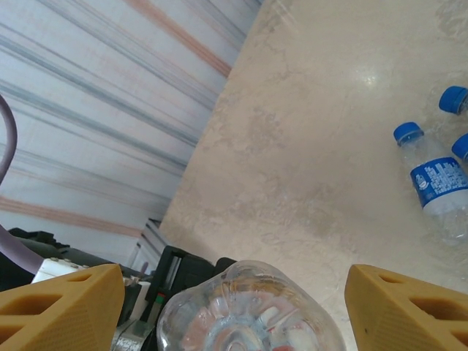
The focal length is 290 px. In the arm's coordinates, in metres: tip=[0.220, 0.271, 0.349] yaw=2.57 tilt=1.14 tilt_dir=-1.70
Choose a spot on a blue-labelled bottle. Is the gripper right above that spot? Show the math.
Blue-labelled bottle: pixel (454, 100)
Spot straight below the gripper: (445, 314)
Gap right in the image ≈ 0.082 m
Gap up in the image ≈ 0.219 m
Image right, in the arm's axes = (cos(yaw), sin(yaw)) = (cos(2.57), sin(2.57)) = (-0.841, 0.541)
Image up, in the arm's axes = (-sin(yaw), cos(yaw)) = (-0.541, -0.841)
Move = gap right × image right + gap up × image up = 0.082 × (-0.841, 0.541) + 0.219 × (-0.541, -0.841) = (-0.187, -0.140) m
New position = tip + move = (0.220, 0.271) + (-0.187, -0.140) = (0.033, 0.131) m
Length of the move = √((-0.187)² + (-0.140)²) = 0.234 m
Lined up (within 0.02 m)? 0.234 ≥ 0.02, so no
